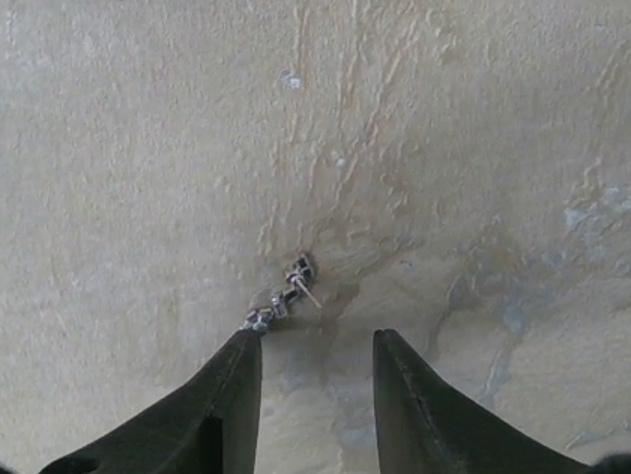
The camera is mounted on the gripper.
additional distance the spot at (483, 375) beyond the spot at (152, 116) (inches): 0.9
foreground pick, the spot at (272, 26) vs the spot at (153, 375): spot at (272, 26)
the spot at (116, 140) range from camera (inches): 5.6
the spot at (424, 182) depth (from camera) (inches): 5.7
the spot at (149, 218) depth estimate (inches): 5.9
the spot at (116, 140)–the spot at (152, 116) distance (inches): 0.4
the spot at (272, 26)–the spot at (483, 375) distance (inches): 3.8
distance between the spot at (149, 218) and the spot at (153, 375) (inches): 1.6
